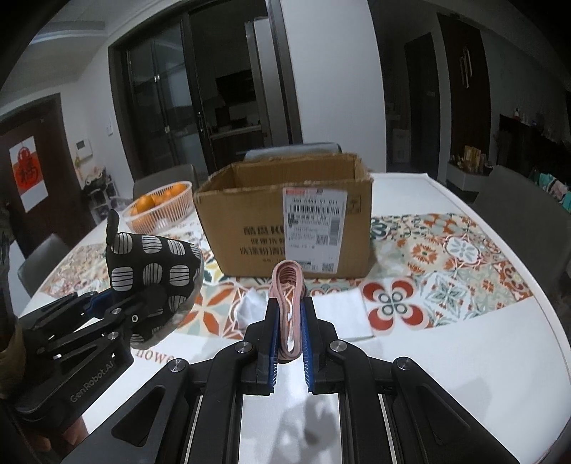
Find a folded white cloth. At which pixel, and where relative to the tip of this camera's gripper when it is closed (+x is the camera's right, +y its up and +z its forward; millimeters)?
(342, 310), offset (66, -44, 132)

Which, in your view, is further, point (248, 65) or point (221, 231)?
point (248, 65)

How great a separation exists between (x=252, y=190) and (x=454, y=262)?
1.105 feet

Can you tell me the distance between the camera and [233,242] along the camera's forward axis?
0.985 feet

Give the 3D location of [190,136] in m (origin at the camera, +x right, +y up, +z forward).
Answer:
(-0.783, 0.875, 1.481)

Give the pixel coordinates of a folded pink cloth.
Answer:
[289,289]

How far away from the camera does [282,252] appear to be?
0.297 m

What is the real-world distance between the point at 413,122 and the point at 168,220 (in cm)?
355.1

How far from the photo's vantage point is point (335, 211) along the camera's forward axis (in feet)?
0.812

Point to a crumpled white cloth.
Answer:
(249, 308)

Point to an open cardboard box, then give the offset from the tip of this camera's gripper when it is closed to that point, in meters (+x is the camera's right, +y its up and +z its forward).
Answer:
[285,221], offset (-0.005, 0.066, 0.138)

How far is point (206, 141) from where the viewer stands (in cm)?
147.0

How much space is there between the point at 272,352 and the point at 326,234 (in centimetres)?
20.7

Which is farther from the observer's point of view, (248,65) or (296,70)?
(248,65)

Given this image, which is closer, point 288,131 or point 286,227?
point 286,227

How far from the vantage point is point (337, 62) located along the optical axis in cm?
99.9

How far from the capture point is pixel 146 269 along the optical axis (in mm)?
130

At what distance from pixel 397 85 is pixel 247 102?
2.392 m

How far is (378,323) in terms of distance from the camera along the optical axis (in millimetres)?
241

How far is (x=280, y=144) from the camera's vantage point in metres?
1.516

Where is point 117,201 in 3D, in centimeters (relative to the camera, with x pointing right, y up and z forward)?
(-157.7, 41.1, 155.5)
